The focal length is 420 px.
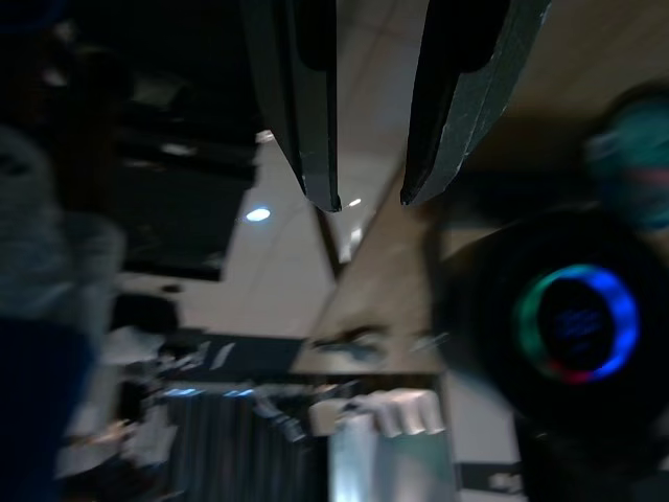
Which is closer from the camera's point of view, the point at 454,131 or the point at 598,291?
the point at 454,131

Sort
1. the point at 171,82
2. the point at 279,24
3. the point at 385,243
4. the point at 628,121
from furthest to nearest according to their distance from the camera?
the point at 171,82 > the point at 385,243 > the point at 628,121 > the point at 279,24

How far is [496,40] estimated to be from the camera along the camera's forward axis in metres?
0.062

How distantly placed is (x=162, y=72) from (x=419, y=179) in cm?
109.4

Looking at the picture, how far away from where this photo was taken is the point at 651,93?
247 millimetres

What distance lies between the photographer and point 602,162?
0.916ft

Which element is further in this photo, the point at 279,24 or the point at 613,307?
the point at 613,307

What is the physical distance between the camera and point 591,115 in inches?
10.32

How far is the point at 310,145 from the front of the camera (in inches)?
3.13

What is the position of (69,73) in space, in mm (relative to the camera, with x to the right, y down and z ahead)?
(-627, -438, 993)

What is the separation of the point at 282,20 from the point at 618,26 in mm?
226

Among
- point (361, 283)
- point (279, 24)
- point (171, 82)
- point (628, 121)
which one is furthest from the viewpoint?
point (171, 82)

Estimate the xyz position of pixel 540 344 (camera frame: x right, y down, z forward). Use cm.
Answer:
(12.9, 5.4, 26.0)

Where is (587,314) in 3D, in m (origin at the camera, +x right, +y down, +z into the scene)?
(0.159, 0.035, 0.261)

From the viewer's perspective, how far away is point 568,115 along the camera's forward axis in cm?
26.2

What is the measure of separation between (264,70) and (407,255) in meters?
0.371

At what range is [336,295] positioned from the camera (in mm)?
540

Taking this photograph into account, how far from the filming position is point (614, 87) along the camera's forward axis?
0.243 m

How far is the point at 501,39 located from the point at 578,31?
0.645 feet

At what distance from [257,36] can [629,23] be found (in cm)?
22.9

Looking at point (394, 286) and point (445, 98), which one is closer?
point (445, 98)

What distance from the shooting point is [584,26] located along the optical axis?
0.208 m

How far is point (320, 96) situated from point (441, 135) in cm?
2.3
